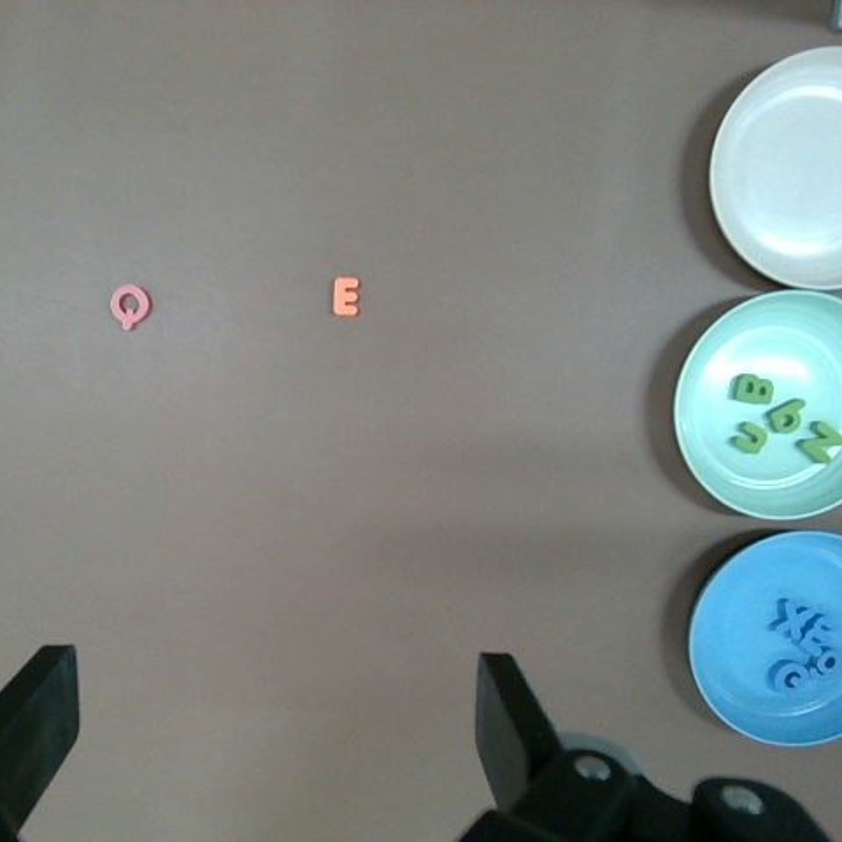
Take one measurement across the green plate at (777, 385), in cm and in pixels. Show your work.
Real size ≈ 19.7 cm
Edges: (775, 293), (775, 518)
Size in pixels = 518 − 293 = 225 px
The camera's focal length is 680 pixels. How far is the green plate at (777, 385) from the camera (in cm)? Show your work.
Depth = focal length × real size / size in pixels = 680 × 19.7 / 225 = 59.5 cm
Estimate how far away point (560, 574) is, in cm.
61.9
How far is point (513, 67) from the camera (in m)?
0.583
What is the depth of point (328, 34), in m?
0.580
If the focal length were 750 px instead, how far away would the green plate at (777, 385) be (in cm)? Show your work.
Depth = focal length × real size / size in pixels = 750 × 19.7 / 225 = 65.7 cm
